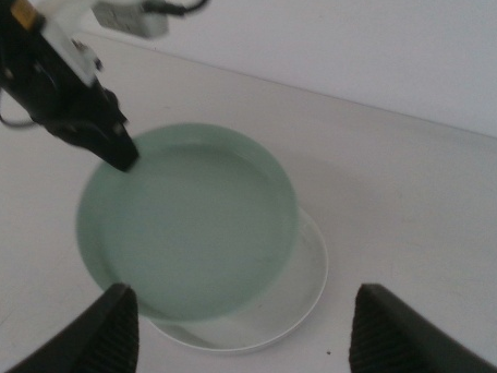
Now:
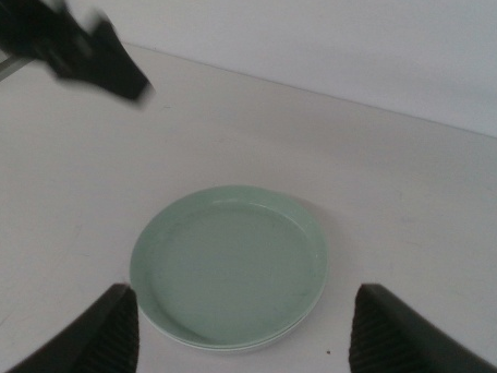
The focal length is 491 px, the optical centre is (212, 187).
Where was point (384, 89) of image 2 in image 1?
[384, 90]
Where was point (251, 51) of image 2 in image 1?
[251, 51]
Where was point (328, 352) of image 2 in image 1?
[328, 353]
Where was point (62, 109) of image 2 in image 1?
hidden
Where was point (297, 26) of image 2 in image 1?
[297, 26]
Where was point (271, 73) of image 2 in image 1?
[272, 73]
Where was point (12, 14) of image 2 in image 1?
moved
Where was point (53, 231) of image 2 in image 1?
[53, 231]
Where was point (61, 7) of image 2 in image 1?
moved
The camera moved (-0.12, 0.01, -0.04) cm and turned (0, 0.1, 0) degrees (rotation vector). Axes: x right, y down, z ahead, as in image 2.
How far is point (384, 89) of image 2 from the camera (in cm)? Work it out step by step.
Same point in image 1: (384, 90)
Lens distortion: small
Corrected for the turn = (384, 90) rotated by (0, -0.1, 0) degrees = (383, 90)
Shift in x = 383 - 384 = -1 px, too small to triangulate
Estimated depth ≈ 62.3 cm
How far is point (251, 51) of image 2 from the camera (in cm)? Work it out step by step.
Same point in image 1: (251, 51)
Lens distortion: small
Corrected for the turn = (251, 51) rotated by (0, -0.1, 0) degrees = (250, 51)
Shift in x = 250 - 251 = -1 px, too small to triangulate
Estimated depth ≈ 70.1 cm
